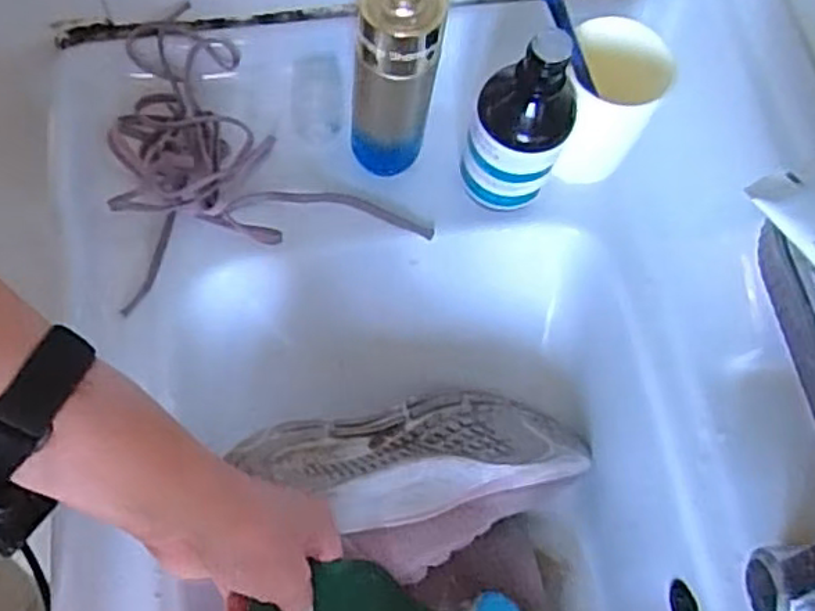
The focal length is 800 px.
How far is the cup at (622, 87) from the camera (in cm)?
51.1
